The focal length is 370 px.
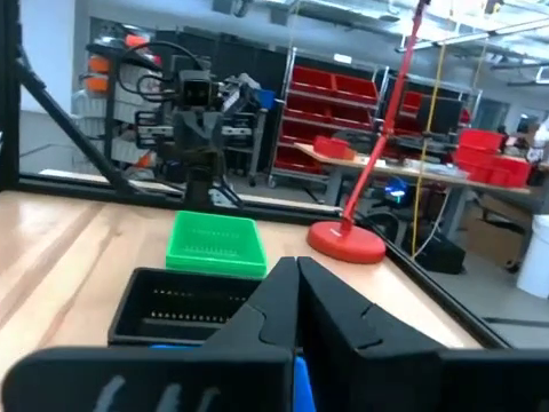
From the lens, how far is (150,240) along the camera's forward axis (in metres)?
0.57

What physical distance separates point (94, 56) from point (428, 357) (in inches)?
111.44

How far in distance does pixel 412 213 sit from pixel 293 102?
66.98 inches

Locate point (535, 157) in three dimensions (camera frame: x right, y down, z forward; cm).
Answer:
(199.9, -37.3, 289.5)

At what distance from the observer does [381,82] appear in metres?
4.30

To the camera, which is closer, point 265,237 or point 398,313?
point 398,313

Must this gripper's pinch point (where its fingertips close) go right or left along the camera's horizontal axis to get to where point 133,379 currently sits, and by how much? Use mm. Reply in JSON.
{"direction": "left", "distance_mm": 19}

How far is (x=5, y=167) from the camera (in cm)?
64.2

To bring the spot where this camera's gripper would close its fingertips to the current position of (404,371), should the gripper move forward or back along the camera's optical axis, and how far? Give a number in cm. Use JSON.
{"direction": "back", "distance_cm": 6.6}

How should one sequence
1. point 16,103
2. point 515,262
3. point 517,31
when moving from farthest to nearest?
1. point 517,31
2. point 515,262
3. point 16,103

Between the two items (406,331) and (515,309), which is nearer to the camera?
(406,331)

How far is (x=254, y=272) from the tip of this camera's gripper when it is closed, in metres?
0.29

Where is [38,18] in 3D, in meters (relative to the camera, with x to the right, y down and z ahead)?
(-2.632, -2.084, 3.978)

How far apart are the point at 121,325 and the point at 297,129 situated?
3.96 metres

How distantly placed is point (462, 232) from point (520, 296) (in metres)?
1.01

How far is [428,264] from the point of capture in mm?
2882

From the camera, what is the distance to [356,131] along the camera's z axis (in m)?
3.44

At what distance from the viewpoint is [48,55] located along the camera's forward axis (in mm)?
4063

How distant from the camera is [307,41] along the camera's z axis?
461.5cm

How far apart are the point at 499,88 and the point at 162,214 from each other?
532.6cm

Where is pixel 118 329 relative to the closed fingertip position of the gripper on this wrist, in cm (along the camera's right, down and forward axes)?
(-12.4, 7.4, 16.2)

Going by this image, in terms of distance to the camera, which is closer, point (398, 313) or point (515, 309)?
point (398, 313)

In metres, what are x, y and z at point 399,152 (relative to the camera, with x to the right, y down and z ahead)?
(1.183, -0.504, 3.555)

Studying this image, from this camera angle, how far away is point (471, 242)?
3507 mm

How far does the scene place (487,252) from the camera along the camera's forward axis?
3363 millimetres

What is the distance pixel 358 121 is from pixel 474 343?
12.500 feet

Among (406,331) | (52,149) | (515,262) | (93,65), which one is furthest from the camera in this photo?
(52,149)
